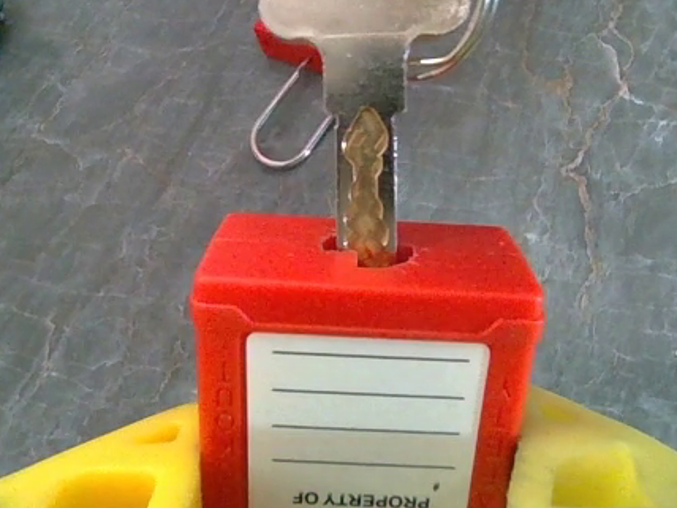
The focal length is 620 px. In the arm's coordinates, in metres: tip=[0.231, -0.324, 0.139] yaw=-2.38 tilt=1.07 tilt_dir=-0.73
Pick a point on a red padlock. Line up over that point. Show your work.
Red padlock: pixel (367, 399)
Where the gripper would land: (357, 426)
Error right in the picture ≈ 0.005 m
Error up in the picture ≈ -0.003 m
Picture right, in the arm's axes = (cos(yaw), sin(yaw)) = (cos(-2.38), sin(-2.38)) = (-0.724, -0.690)
Picture up, in the arm's axes = (-sin(yaw), cos(yaw)) = (0.690, -0.724)
Move = error right × picture right + error up × picture up = 0.005 × (-0.724, -0.690) + (-0.003) × (0.690, -0.724) = (-0.006, -0.001) m
Goal = tip + move = (0.231, -0.324) + (-0.006, -0.001) = (0.225, -0.325) m
Distance to move = √((-0.006)² + (-0.001)²) = 0.006 m
Lined up before moving (within 0.02 m)? 0.006 < 0.02, so yes
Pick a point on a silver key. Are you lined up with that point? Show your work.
Silver key: pixel (367, 53)
Where the gripper would land: (357, 426)
Error right in the picture ≈ 0.009 m
Error up in the picture ≈ 0.030 m
Picture right, in the arm's axes = (cos(yaw), sin(yaw)) = (cos(-2.38), sin(-2.38)) = (-0.724, -0.690)
Picture up, in the arm's axes = (-sin(yaw), cos(yaw)) = (0.690, -0.724)
Move = error right × picture right + error up × picture up = 0.009 × (-0.724, -0.690) + 0.030 × (0.690, -0.724) = (0.014, -0.028) m
Goal = tip + move = (0.231, -0.324) + (0.014, -0.028) = (0.245, -0.352) m
Distance to move = √(0.014² + (-0.028)²) = 0.031 m
Lined up (within 0.02 m)? 0.031 ≥ 0.02, so no
